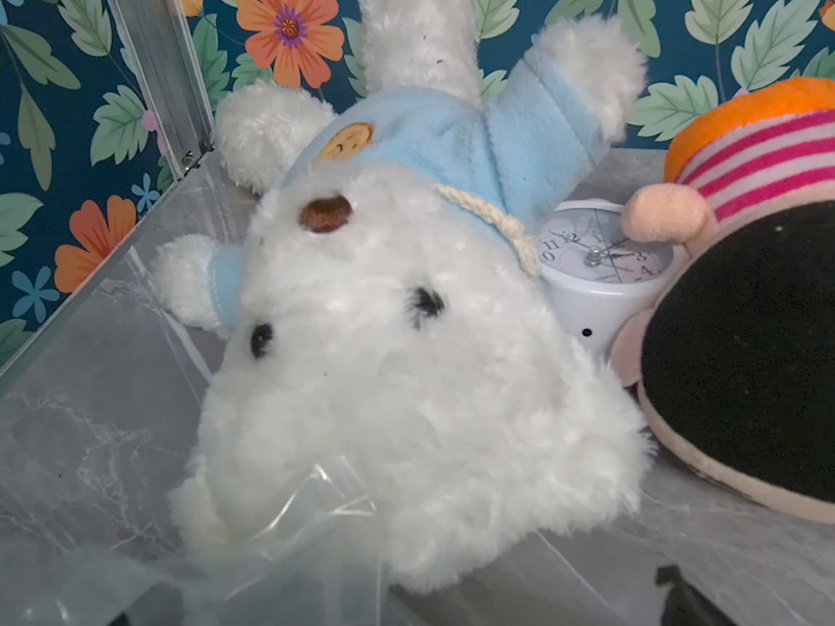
As pictured, are the gripper fingers to the left or the right of the small white clock located at (600, 262)?
=> left
Horizontal position check: is the white plush bunny located at (398, 345) right or left of the small white clock located at (600, 262) in the image?
=> left
Which way does the small white clock located at (600, 262) need to move relative to the camera to reach the white plush bunny located at (398, 345), farther or closer?
=> closer
If the gripper has to avoid the white plush bunny located at (398, 345), which way should it move vertically in the image, up or down?
=> down
In the photo, which way is toward the small white clock located at (600, 262) for the gripper, vertically speaking?
=> up
